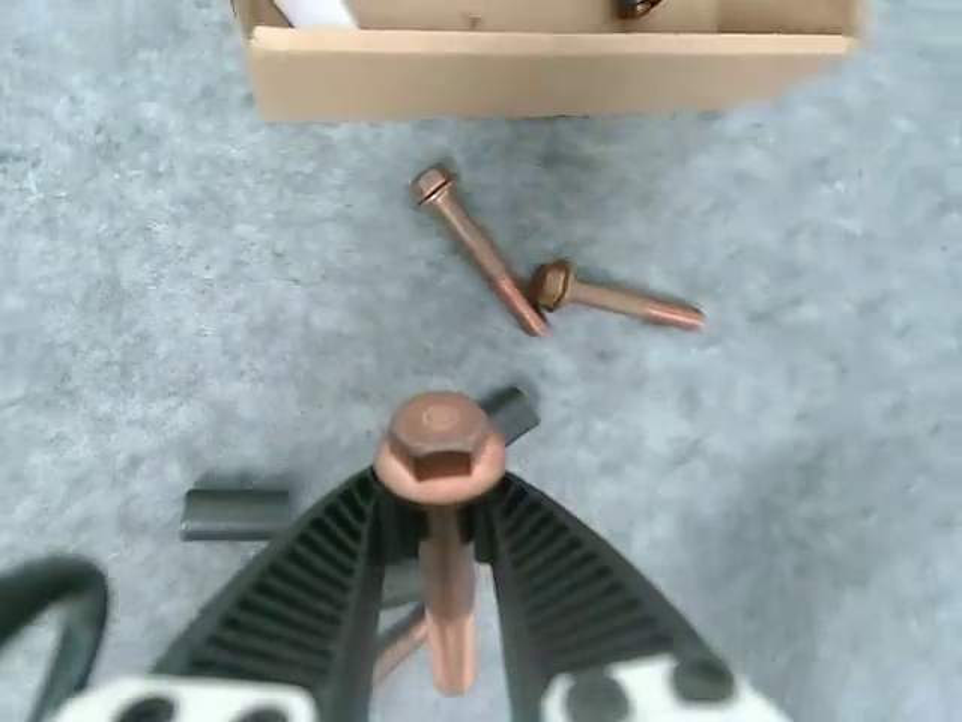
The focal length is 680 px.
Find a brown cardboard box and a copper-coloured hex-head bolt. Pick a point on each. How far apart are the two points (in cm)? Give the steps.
Brown cardboard box: at (525, 71), depth ≈ 20.5 cm
Copper-coloured hex-head bolt: at (439, 452), depth ≈ 11.3 cm
Difference in the image plane ≈ 10.5 cm
Depth difference = 20.5 − 11.3 = 9.2 cm
Distance = √(difference in the image plane² + depth difference²) = √(10.5² + 9.2²) = 14.0 cm
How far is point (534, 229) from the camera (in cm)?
26.8
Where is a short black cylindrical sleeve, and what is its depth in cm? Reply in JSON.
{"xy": [235, 512], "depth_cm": 23.2}
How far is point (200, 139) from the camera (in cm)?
23.5
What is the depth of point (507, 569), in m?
0.101
